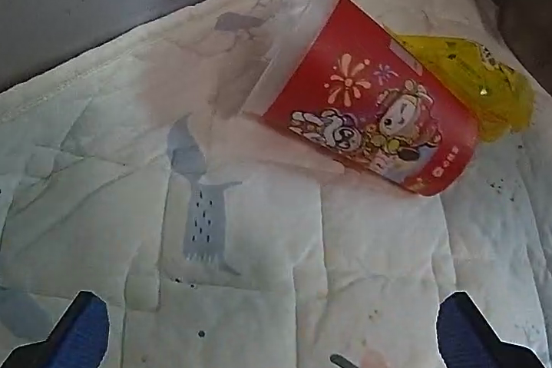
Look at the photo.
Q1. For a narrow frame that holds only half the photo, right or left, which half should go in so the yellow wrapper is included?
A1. right

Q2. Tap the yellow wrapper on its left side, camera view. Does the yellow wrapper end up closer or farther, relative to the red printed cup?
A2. farther

